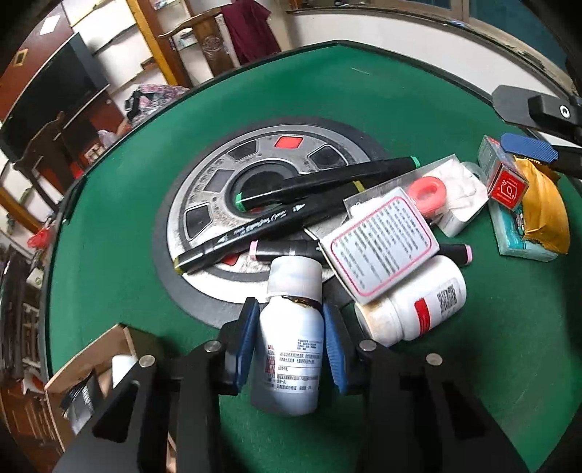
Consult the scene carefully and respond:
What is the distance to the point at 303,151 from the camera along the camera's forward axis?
0.593ft

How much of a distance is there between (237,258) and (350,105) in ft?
0.674

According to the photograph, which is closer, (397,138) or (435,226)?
(435,226)

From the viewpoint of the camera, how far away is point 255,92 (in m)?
0.277

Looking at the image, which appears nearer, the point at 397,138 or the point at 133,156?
the point at 397,138

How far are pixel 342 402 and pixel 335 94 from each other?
305mm

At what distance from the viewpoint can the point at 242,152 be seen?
0.198m

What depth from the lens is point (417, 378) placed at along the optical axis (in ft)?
0.189

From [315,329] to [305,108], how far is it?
9.15 inches

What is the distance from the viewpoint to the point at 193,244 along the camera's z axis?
0.157 meters

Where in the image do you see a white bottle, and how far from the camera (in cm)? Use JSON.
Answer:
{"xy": [288, 360], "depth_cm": 8.4}

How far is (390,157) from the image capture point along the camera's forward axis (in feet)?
0.526

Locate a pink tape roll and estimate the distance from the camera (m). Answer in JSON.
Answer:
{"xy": [423, 191], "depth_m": 0.111}

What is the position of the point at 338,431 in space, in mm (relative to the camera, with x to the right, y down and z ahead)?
(25, 97, 83)

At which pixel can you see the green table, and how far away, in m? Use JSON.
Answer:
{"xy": [363, 91], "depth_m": 0.226}

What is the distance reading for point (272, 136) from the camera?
202mm

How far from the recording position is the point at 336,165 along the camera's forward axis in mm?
166

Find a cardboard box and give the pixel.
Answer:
[91, 364]

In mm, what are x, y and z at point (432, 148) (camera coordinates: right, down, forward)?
(128, -86, 159)

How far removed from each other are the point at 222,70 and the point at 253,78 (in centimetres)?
77.3

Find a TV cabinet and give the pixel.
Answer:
(108,114)

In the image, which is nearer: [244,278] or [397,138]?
[244,278]
